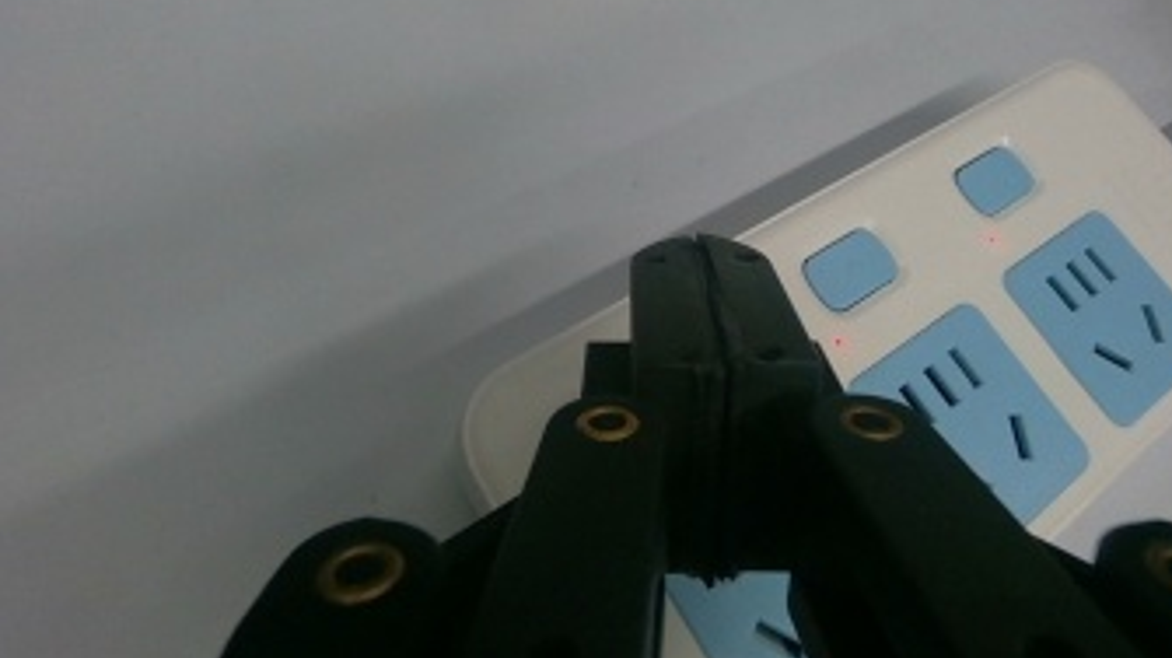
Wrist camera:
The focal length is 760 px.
(1) How much is the width of the small blue button @ column 851, row 267?
Solution: 1.1cm
(2) How far does the camera sit from the small blue button @ column 851, row 267?
Solution: 13.7cm
